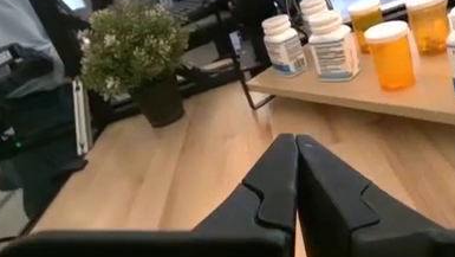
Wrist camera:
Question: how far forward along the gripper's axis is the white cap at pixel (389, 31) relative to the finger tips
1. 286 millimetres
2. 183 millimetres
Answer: 1

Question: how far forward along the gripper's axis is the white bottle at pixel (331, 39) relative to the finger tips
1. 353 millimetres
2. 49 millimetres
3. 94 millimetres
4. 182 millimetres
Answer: 1

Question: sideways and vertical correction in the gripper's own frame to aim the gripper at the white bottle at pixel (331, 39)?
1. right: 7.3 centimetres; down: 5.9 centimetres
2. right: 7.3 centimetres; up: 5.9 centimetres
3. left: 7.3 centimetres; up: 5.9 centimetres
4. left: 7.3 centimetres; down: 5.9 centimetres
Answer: 1

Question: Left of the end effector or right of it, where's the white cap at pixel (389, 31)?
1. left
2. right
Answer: 2

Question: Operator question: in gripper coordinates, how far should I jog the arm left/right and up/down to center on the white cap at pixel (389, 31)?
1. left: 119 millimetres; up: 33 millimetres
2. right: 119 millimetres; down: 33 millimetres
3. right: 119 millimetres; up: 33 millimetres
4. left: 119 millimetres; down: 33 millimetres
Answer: 2

